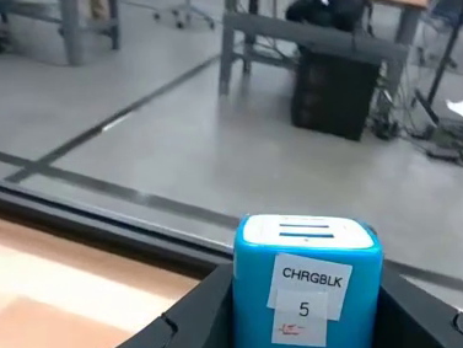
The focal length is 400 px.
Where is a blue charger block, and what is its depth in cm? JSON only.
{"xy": [308, 258], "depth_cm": 8.4}
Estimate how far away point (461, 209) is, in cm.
212.9
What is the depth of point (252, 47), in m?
3.073
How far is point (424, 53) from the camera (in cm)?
312.0
